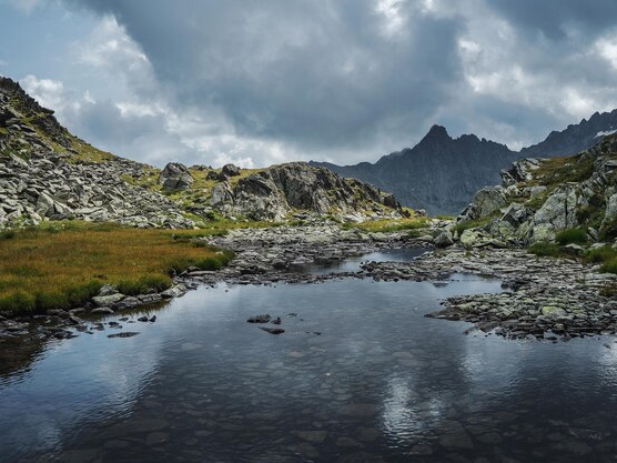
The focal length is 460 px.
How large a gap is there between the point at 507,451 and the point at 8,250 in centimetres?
3806

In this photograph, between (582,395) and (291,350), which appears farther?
(291,350)

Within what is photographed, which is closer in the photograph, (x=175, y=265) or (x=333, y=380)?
(x=333, y=380)

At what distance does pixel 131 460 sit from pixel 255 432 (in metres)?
2.73

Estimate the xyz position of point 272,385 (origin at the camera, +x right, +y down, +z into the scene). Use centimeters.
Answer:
(-107, 460, 1360)

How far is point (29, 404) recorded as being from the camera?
12.4 metres

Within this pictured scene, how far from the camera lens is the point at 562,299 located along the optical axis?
22.2 metres

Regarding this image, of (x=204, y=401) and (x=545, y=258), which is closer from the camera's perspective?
(x=204, y=401)

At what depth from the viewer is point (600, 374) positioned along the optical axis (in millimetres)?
13687

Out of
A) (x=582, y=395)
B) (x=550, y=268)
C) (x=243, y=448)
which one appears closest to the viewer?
(x=243, y=448)

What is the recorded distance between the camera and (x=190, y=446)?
10174 mm

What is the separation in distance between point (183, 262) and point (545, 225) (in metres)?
40.1

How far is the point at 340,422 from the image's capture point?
36.9ft

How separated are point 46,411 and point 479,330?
15.6m

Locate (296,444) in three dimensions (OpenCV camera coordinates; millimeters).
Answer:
(-260, 4774, 10213)

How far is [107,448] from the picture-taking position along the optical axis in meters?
10.2

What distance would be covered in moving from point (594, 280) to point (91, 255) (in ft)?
115

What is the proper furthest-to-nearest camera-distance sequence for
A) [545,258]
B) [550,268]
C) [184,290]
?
[545,258] → [550,268] → [184,290]

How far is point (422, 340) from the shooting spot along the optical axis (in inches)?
701

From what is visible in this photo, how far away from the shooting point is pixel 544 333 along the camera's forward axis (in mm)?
17769

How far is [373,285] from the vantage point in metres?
30.9

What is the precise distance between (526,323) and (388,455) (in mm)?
11666

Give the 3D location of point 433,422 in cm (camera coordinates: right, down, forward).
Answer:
(305, 467, 1112)
